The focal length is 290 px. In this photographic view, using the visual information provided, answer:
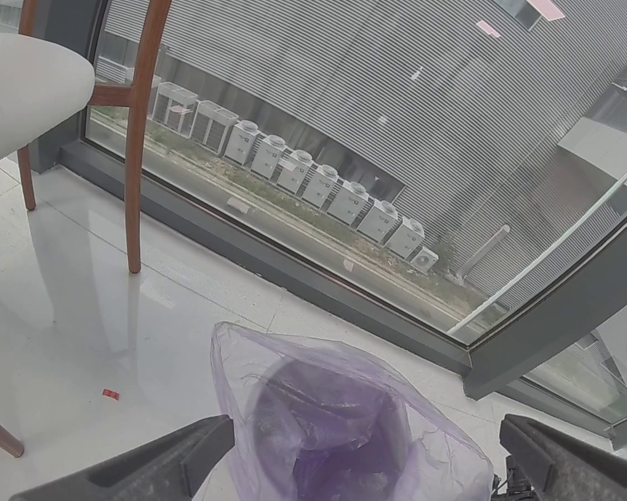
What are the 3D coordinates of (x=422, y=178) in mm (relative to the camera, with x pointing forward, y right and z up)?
(590, 234, 161)

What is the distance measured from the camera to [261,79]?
0.56 metres

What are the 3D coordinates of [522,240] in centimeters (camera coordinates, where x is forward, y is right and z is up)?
(59.7, 51.6, 3.5)

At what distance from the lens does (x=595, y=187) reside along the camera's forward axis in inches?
18.76

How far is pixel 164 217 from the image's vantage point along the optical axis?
2.289 feet

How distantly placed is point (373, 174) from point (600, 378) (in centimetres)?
130.1

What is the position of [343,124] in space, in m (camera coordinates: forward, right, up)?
(0.573, 0.057, 0.263)

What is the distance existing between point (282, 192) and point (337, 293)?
293mm

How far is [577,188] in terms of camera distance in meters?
0.49

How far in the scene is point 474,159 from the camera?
539 mm

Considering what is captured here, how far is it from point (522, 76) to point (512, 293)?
21.87 inches

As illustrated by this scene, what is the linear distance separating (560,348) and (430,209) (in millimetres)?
525

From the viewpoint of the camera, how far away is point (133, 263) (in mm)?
556

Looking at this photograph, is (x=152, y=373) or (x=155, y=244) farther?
(x=155, y=244)

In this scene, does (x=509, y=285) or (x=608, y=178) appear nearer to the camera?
(x=608, y=178)

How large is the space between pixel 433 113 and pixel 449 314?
0.55 m

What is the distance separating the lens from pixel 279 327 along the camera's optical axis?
652 millimetres

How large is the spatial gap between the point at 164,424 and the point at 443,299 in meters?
0.72

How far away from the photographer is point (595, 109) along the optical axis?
1.296 feet

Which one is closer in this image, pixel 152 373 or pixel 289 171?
pixel 152 373

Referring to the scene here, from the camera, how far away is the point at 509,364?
65.0cm
